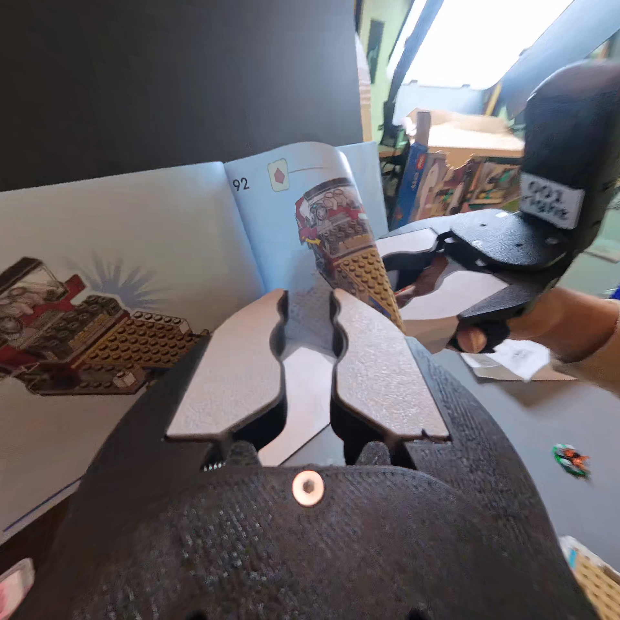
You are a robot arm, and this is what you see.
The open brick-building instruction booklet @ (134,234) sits 12 centimeters from the camera.
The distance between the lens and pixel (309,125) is 19 centimeters.
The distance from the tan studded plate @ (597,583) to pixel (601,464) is 15 centimeters.
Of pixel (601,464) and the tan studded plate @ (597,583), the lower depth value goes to the tan studded plate @ (597,583).
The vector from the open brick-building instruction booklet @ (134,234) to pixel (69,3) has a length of 9 centimeters.
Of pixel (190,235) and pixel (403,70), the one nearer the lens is pixel (190,235).
